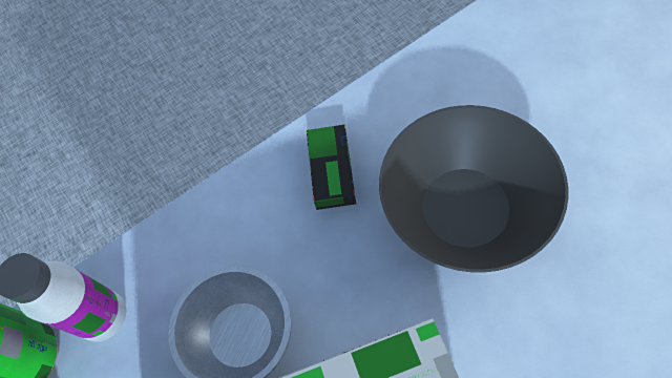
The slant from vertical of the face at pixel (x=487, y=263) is 34°.
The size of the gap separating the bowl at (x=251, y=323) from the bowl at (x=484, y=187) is 0.095 m.
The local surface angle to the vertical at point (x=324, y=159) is 90°.
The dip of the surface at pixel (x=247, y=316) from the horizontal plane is 0°.
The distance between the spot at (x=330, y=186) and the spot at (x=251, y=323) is 0.128 m.
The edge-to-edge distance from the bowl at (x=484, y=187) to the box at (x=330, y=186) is 0.036 m.
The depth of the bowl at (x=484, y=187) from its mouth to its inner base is 0.045 m.
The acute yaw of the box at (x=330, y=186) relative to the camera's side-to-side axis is 84°.
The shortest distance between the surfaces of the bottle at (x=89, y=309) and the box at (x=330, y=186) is 0.176 m.
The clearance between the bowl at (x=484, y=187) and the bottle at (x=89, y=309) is 0.222 m.
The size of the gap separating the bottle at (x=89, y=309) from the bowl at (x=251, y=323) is 0.053 m.
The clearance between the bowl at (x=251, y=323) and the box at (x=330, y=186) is 0.075 m.
